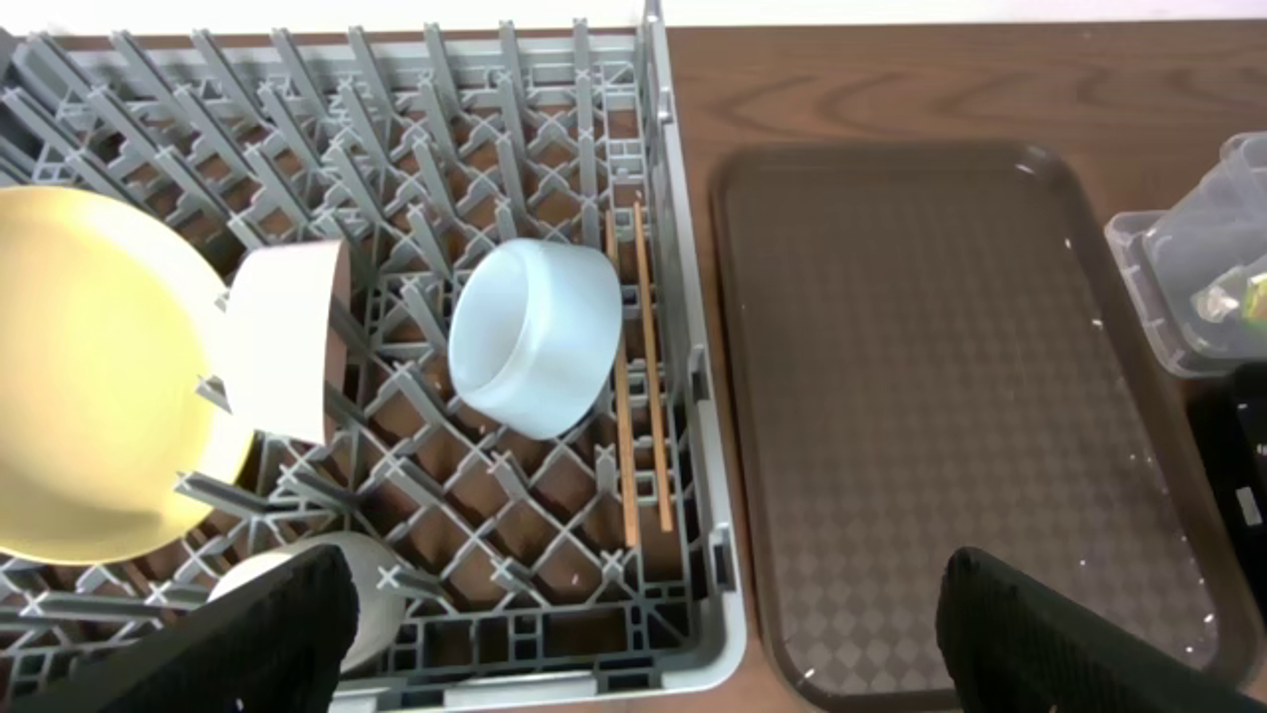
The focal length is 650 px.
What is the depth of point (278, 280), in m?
0.322
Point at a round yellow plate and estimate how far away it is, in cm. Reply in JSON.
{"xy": [111, 317], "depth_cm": 34.2}
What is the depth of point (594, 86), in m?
0.525
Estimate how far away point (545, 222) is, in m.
0.482
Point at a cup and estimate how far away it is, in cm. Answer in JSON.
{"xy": [535, 335], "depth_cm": 32.5}
